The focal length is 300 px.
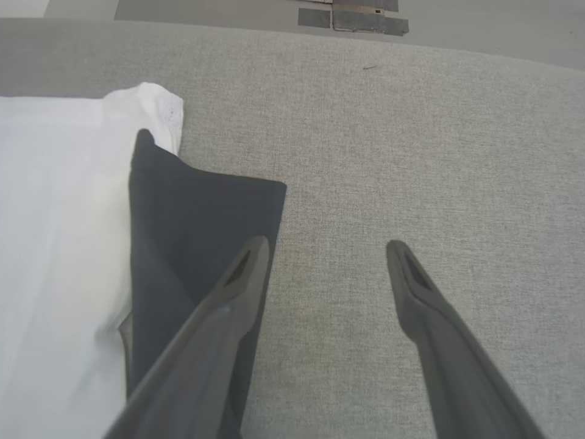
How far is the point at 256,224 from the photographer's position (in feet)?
0.586

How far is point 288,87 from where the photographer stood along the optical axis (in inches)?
8.34

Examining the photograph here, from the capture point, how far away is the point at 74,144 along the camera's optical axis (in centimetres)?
18.8

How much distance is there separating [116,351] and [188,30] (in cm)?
22.5

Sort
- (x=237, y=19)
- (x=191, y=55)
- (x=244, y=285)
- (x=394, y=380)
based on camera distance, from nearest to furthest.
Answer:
1. (x=244, y=285)
2. (x=394, y=380)
3. (x=191, y=55)
4. (x=237, y=19)

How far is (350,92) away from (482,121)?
0.100 m

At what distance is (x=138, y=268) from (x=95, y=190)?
5.5 centimetres

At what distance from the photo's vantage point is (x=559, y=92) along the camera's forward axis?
22.1 centimetres

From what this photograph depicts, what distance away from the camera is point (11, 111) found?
0.640 ft

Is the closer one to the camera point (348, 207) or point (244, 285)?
point (244, 285)

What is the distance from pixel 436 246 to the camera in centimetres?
17.9

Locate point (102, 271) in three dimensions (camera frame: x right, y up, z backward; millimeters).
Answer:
(-103, -28, -170)

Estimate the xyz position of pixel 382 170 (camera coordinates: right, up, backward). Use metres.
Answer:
(0.059, 0.032, -0.193)

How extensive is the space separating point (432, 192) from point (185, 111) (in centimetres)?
17.0

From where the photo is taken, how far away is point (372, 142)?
199 millimetres

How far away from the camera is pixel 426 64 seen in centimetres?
22.6

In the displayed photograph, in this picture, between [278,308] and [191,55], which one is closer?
[278,308]

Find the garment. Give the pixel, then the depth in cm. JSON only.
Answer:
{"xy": [17, 243], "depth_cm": 17.3}
